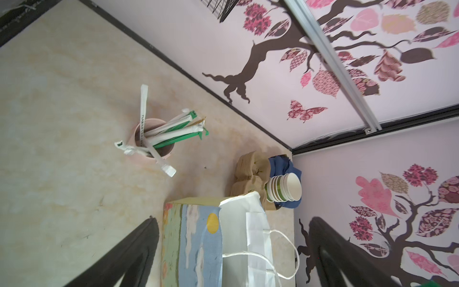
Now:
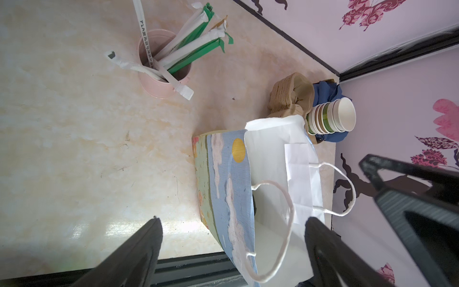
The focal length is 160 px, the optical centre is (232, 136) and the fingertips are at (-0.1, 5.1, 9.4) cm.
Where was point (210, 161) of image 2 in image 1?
[182, 229]
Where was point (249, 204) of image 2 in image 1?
[219, 271]
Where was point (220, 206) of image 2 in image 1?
[187, 276]
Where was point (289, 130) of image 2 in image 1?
[249, 201]
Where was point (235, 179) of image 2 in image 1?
[207, 249]
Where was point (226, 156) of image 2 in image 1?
[200, 226]
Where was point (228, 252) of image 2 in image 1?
out of view
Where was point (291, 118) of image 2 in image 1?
[250, 193]
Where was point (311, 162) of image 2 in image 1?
[265, 228]
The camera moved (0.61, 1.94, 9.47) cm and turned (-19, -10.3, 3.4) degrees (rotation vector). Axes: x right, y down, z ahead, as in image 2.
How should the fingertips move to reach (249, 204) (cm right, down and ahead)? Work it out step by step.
Match in image 1: (219, 271)
Lens distortion: small
Without the rotation = (219, 271) rotated by (19, 10.3, -3.4) degrees = (253, 198)
Parallax in y = 198 - 204 = -6 px, too small to triangulate
Depth ≈ 18.6 cm
Right of the camera ≈ 2.1 cm
Down from the camera ≈ 7.3 cm
From the fingertips = (right, down, depth) - fingertips = (2.1, 7.3, 18.6) - (-0.1, 5.1, 9.4) = (2.2, 2.2, 9.2) cm
If I closed now, would that point be between the fingertips? no
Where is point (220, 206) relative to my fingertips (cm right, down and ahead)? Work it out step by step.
Match in image 1: (187, 276)
Lens distortion: small
Without the rotation = (187, 276) rotated by (19, 10.3, -3.4) degrees = (228, 200)
Parallax in x = 228 - 220 = 8 px, too small to triangulate
Depth ≈ 26.2 cm
Right of the camera ≈ -2.0 cm
Down from the camera ≈ 10.6 cm
From the fingertips = (right, down, depth) - fingertips = (-2.0, 10.6, 26.2) - (-0.1, 5.1, 9.4) = (-1.9, 5.5, 16.8) cm
If I closed now, would that point be between the fingertips? no
